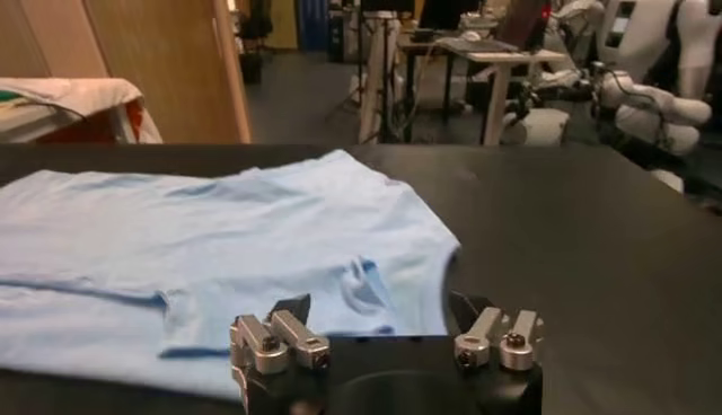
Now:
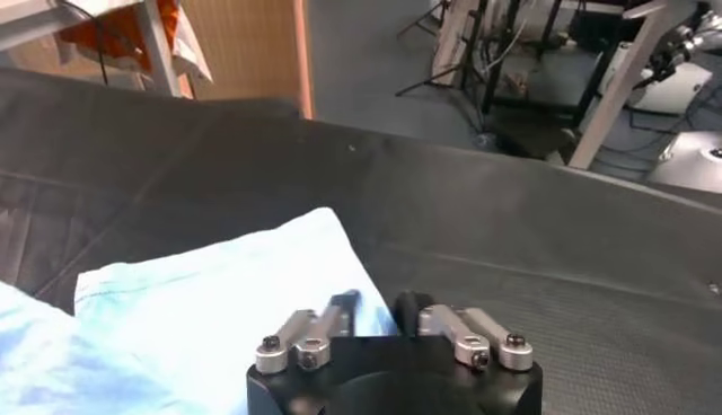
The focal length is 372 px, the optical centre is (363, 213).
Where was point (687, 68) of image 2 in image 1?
[549, 112]
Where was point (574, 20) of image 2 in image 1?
[467, 90]
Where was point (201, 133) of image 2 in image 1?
[194, 156]
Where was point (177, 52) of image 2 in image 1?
[143, 141]
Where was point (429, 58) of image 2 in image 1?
[354, 132]
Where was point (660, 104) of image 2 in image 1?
[540, 140]
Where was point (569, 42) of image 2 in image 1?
[466, 106]
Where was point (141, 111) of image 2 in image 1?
[152, 151]
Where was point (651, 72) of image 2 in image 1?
[514, 115]
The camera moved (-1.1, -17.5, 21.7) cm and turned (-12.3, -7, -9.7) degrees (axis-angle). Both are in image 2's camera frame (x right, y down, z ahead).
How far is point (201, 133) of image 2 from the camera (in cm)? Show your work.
Same point in image 1: (194, 156)
Lens distortion: small
With the camera's turn undone = (194, 156) rotated by (12.3, 7, 9.7) degrees = (256, 50)
Shift in y = 50 − 133 = -83 px
Pixels from centre = 50 − 213 = -163 px
Depth = (focal length × move down − pixels from centre × move ahead) / shift = (372 × (-17.5) − (-163) × 21.7) / (-83) = (-6510 − (-3537.1)) / (-83) = -2972.9 / (-83) = 35.8 cm
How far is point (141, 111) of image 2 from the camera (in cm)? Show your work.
Same point in image 1: (152, 151)
Lens distortion: small
With the camera's turn undone = (152, 151) rotated by (12.3, 7, 9.7) degrees = (216, 39)
Shift in x = 216 − 141 = 75 px
Pixels from centre = 216 − 363 = -147 px
Depth = (focal length × move right − pixels from centre × move ahead) / shift = (372 × (-1.1) − (-147) × 21.7) / 75 = (-409.2 − (-3189.9)) / 75 = 2780.7 / 75 = 37.1 cm
